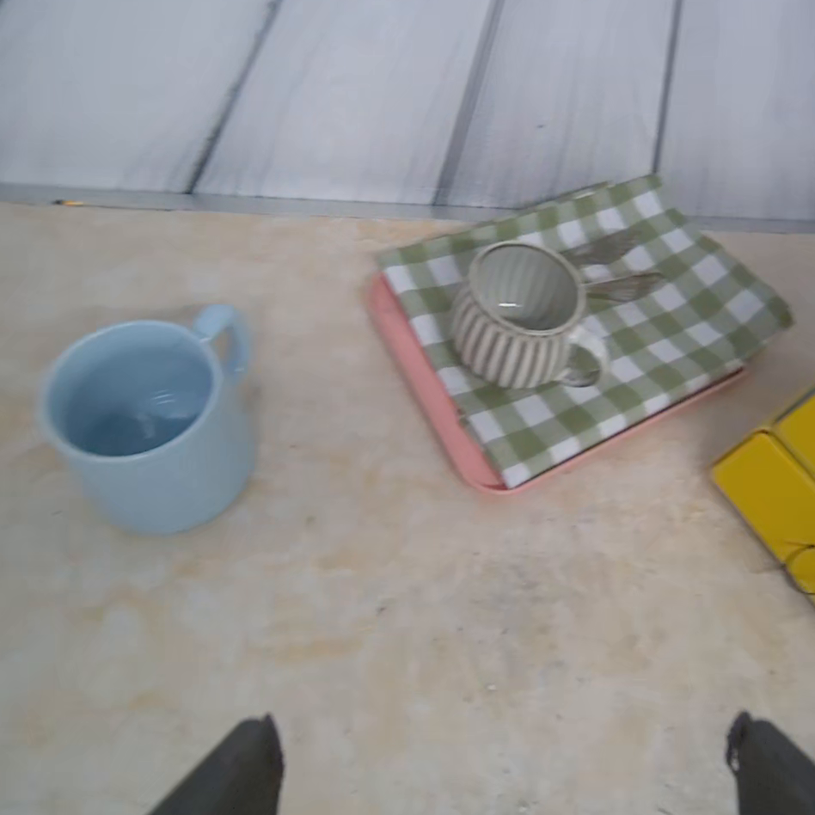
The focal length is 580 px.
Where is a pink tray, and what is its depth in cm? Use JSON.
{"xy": [464, 453], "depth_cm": 41.6}
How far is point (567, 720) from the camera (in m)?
0.36
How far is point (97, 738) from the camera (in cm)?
31.0
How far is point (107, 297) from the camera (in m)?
0.45
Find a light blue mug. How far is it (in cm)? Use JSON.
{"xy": [150, 399], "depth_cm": 38.7}
